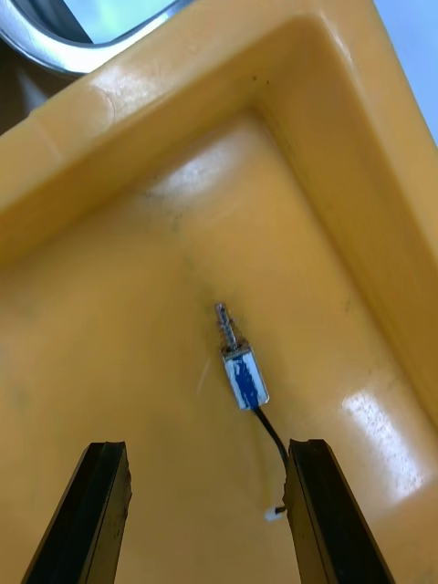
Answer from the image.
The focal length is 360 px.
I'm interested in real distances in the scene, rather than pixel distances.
the spot at column 345, row 157 to the spot at column 161, row 57 straight line ... 0.074 m
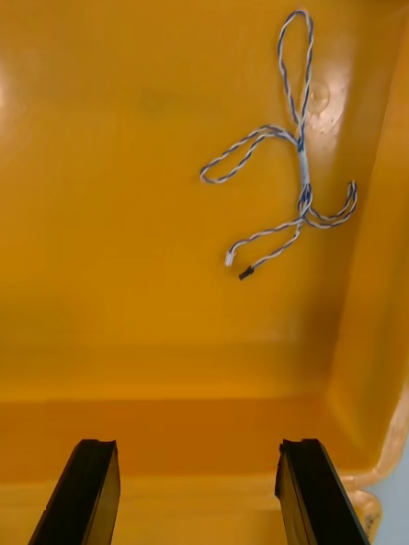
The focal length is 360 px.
the spot at column 194, row 409 to the spot at column 72, row 155 straight line ... 0.190 m
